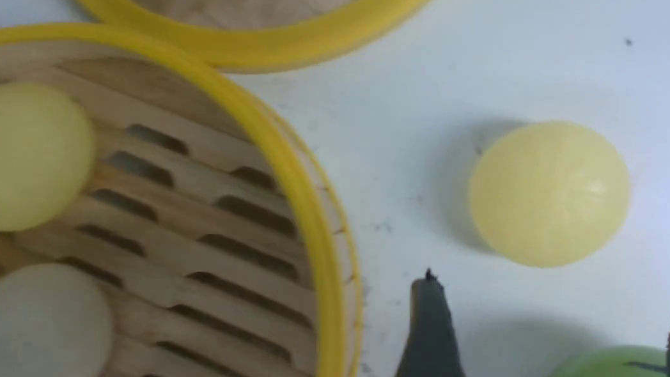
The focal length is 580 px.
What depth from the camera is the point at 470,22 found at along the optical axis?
0.815 ft

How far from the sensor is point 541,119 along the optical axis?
240mm

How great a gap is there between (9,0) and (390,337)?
0.240m

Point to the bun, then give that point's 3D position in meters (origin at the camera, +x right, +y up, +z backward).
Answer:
(549, 193), at (0.074, -0.002, -0.201)

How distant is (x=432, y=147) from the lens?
24.5 cm

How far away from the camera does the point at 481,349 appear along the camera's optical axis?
23.5 centimetres

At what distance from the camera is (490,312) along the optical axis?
236mm

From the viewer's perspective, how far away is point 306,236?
18.2cm

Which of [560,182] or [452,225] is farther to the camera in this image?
[452,225]

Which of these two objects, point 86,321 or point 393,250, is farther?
point 393,250

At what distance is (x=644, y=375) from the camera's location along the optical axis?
17.5 cm

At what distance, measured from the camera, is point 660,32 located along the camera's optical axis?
23.7 cm

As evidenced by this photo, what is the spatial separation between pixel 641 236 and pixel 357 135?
12.0cm

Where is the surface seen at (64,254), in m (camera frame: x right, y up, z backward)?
(-0.108, -0.026, -0.233)

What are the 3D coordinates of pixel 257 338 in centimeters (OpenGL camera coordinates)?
(-3.0, -5.7, -22.2)

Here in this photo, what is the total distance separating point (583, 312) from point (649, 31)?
117 mm

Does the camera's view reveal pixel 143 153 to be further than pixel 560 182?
Yes
